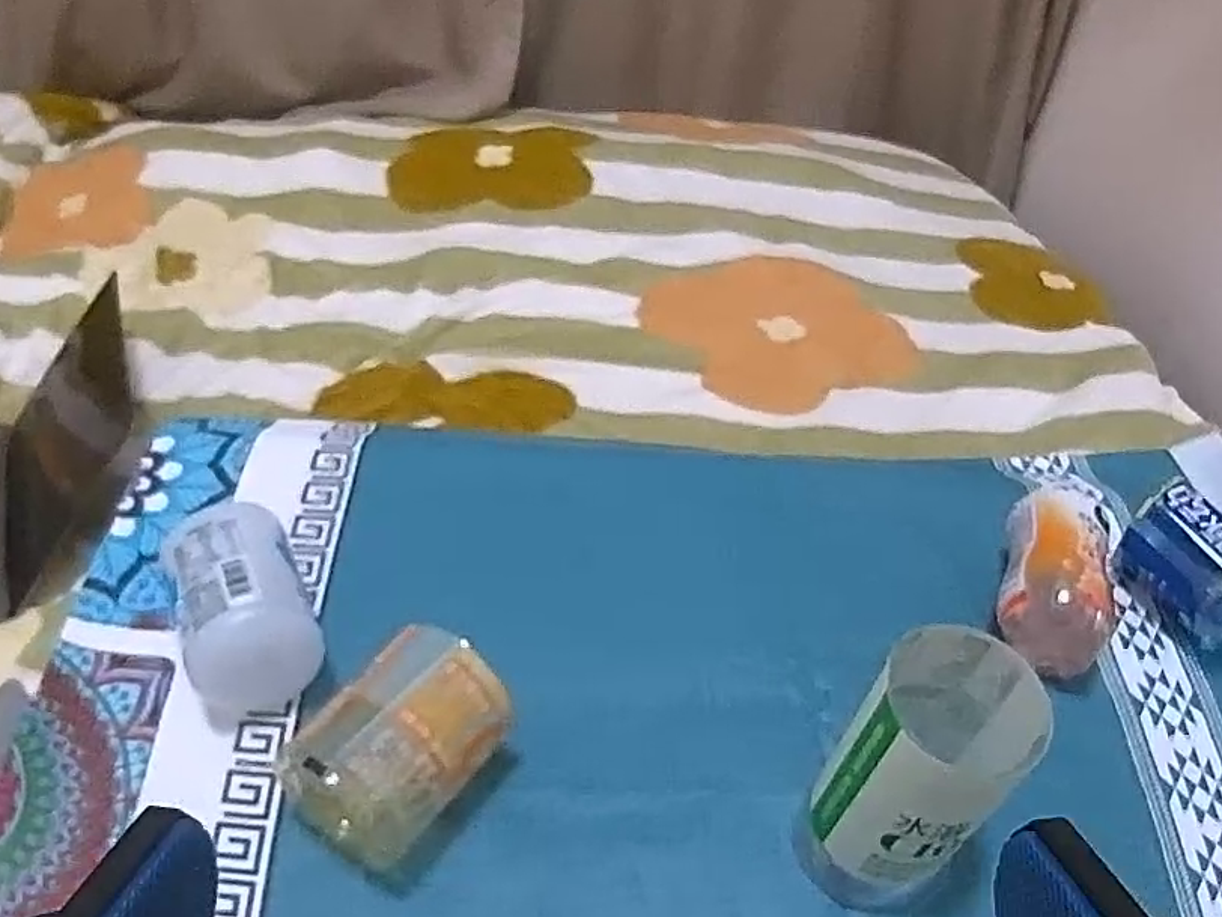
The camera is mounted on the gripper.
(1) If the green label at (854, 767) tows the white bottle at (238, 604) behind it, which way is the pair heading in the image, left or right?
Solution: Right
(2) If my eyes are on the orange bottle at (1058, 581) and I'm where the camera is, should I glance left or right to spot the yellow jar at (401, 750)?
Solution: Left
(3) After a quarter turn clockwise of the image, which of the blue bottle at (1206, 562) or the green label at (854, 767) lies closer to the left edge?
Solution: The green label
